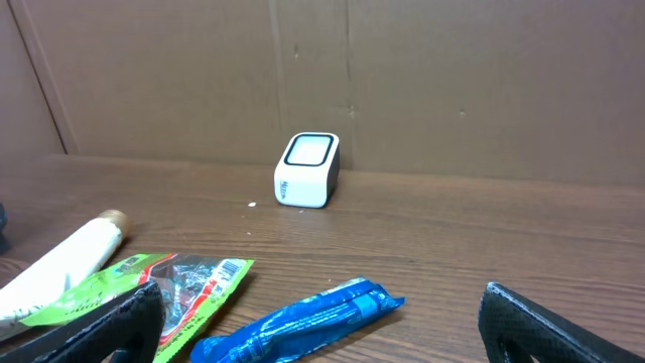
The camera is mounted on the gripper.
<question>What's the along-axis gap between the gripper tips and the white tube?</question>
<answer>Close to 24.2 cm.</answer>
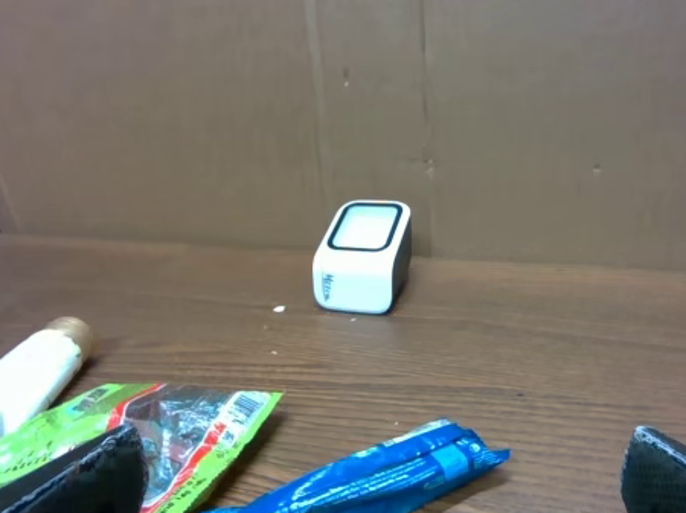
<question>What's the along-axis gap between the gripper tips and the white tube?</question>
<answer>Close to 24.2 cm.</answer>
